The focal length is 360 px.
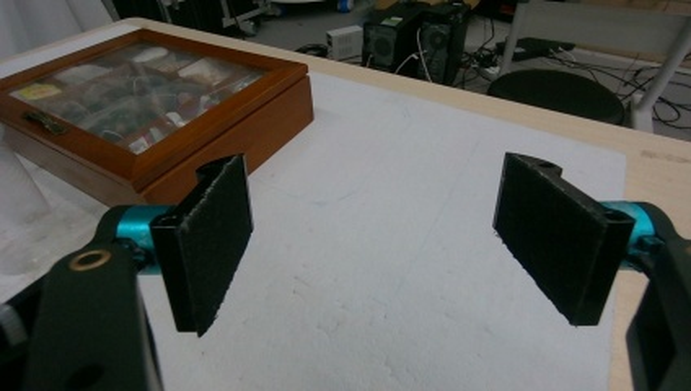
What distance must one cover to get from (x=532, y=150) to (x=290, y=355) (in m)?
0.283

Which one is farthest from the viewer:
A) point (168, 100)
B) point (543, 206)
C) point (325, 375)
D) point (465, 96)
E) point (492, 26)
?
point (492, 26)

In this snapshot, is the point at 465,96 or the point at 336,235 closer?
the point at 336,235

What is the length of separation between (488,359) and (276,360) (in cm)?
12.1

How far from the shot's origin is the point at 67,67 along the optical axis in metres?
0.377

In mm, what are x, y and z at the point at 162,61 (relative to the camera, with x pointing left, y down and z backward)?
(203, -148, -390)

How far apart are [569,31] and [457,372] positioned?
1.674 m

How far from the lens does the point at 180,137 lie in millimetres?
261

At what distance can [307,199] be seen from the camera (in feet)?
0.976

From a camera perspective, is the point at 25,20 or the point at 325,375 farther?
the point at 25,20

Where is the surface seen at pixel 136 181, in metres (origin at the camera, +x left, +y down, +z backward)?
(0.138, -0.009, -0.233)

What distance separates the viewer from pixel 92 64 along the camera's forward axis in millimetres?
386

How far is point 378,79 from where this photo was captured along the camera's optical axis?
48.6cm

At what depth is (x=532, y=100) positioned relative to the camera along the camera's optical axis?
83.8cm

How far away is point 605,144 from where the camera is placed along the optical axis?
0.365m

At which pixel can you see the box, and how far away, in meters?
(188, 114), 0.303 meters

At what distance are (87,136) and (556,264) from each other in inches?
12.32

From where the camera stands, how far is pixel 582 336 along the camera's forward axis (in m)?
0.207
